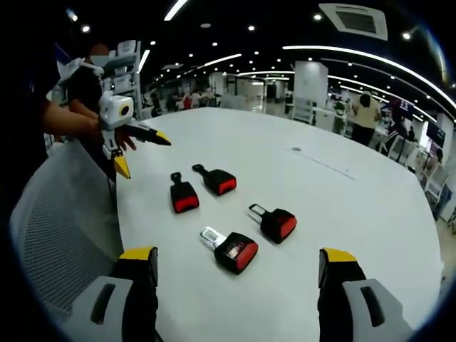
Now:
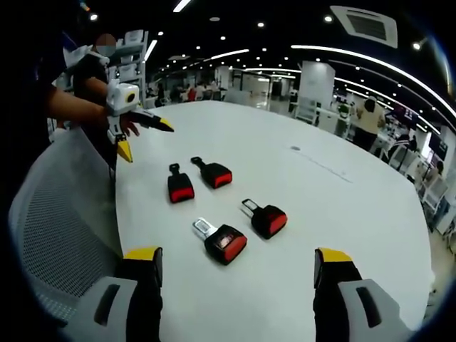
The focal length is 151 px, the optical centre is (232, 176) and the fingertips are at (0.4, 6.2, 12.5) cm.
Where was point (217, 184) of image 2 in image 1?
[222, 190]
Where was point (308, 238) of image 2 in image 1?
[316, 239]
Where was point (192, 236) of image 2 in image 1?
[200, 246]
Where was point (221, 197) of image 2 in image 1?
[227, 203]
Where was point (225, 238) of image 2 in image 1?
[236, 247]
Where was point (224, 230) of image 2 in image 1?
[234, 238]
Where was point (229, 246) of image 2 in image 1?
[240, 255]
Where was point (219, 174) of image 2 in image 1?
[222, 181]
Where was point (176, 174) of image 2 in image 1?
[178, 183]
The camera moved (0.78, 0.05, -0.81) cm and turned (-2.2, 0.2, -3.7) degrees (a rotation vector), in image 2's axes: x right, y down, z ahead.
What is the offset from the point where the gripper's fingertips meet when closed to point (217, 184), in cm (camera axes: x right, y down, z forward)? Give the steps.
Match in image 1: (222, 190)
Lens distortion: small
With the camera's turn undone = (222, 190) rotated by (2.2, -0.2, 3.7) degrees = (221, 183)
Parallax in x = 221 - 217 = 4 px, too small to triangulate
Depth by eye ≈ 32.6 cm
Right of the camera = (x - centre x) * depth / focal length = (217 - 232) * 32.6 / 151 = -3.2 cm
Down from the camera = (y - centre y) * depth / focal length = (184 - 176) * 32.6 / 151 = 1.7 cm
From the fingertips = (right, down, depth) - fingertips = (-3.2, 1.7, 32.6) - (0.4, 6.2, 12.5) = (-3.6, -4.5, 20.1) cm
Between the fingers? no
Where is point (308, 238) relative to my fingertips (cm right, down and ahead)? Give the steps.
Match in image 1: (316, 239)
Lens distortion: too large to triangulate
Depth by eye ≈ 23.3 cm
Right of the camera ≈ 13.6 cm
Down from the camera ≈ 11.1 cm
From the fingertips = (right, down, depth) - fingertips = (13.6, 11.1, 23.3) - (0.4, 6.2, 12.5) = (13.2, 4.9, 10.8) cm
Between the fingers? no
